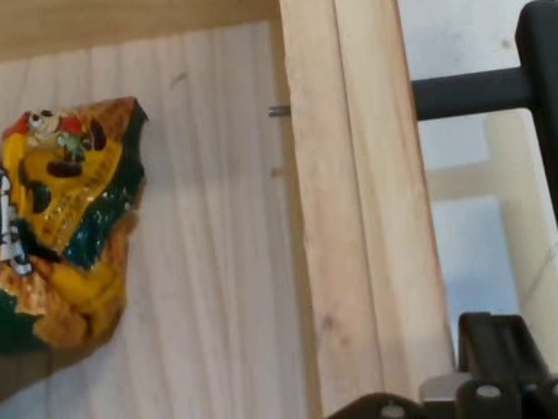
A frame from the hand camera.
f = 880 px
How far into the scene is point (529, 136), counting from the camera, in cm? Approximately 31.7 cm.
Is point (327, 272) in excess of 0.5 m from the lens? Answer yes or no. No.
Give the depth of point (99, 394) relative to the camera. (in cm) Approximately 29.0 cm.
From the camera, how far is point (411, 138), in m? Approximately 0.206 m.
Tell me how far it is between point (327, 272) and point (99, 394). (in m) Approximately 0.124 m.
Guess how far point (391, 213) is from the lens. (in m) Approximately 0.200 m.
